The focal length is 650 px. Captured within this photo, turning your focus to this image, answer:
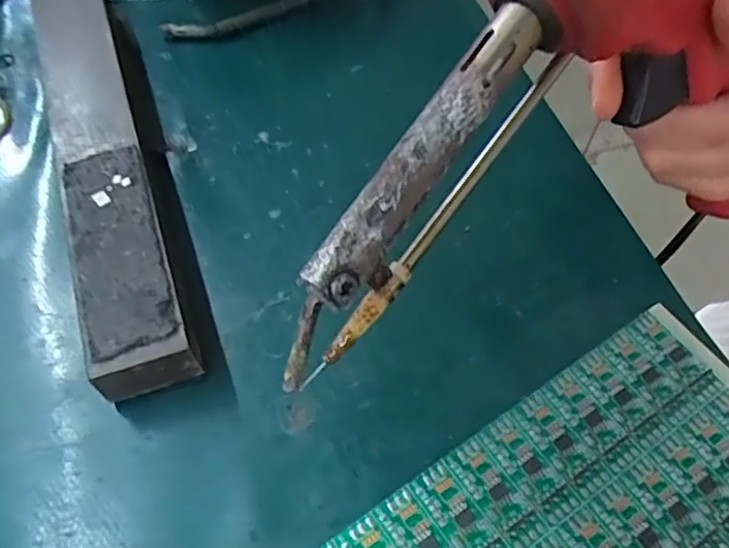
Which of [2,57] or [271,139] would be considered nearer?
[271,139]

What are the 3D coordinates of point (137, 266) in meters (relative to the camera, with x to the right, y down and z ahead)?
(-0.067, -0.002, 0.198)

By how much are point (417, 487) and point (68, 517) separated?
0.311 feet

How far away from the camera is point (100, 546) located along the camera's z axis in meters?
0.17

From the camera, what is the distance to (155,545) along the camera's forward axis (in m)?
0.17

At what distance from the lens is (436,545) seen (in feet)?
0.53

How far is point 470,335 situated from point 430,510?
2.36 inches

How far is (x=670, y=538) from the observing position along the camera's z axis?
0.529 feet

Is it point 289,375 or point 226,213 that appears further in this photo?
point 226,213

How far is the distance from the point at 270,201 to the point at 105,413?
91 mm

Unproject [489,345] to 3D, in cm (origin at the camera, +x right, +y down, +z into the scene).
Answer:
(4.0, 2.3, 20.4)

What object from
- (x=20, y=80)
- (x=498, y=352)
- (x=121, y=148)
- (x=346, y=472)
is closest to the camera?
(x=346, y=472)

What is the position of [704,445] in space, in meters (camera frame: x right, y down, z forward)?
(0.098, 0.049, 0.176)

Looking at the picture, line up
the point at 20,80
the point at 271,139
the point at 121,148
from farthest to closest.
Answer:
the point at 20,80 > the point at 271,139 > the point at 121,148

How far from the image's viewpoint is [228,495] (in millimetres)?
180

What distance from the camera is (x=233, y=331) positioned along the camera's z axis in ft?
0.68

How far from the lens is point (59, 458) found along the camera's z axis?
186 mm

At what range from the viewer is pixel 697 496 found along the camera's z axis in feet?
0.55

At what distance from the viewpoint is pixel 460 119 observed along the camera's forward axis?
15.5cm

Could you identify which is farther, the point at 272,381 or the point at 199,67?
the point at 199,67

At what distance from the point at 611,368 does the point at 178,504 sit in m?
0.13

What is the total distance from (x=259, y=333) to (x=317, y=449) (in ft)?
0.14

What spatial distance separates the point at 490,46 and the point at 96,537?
16.1 cm
